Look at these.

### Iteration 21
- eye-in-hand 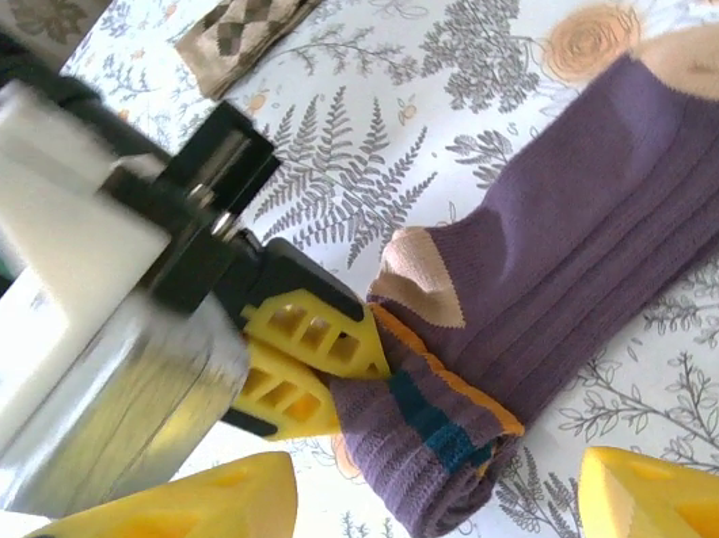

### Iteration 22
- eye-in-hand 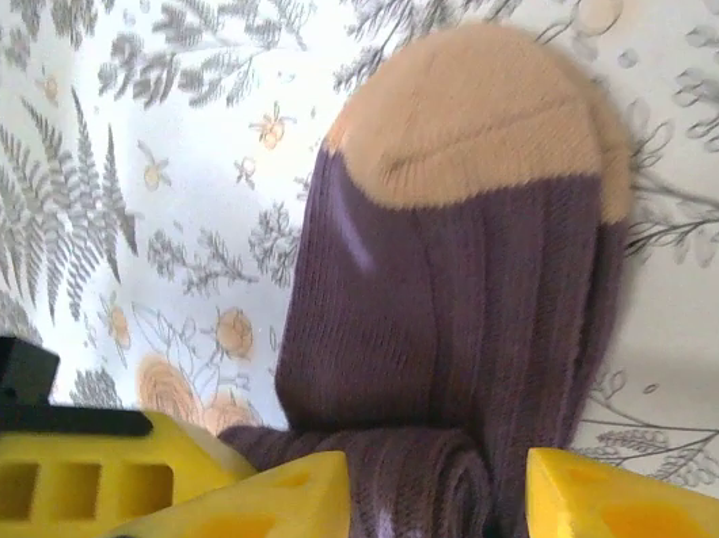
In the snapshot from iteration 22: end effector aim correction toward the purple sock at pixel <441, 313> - 1 mm right; 11 mm up
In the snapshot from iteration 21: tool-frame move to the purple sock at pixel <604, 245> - 60 mm right; 2 mm up; 103 mm forward
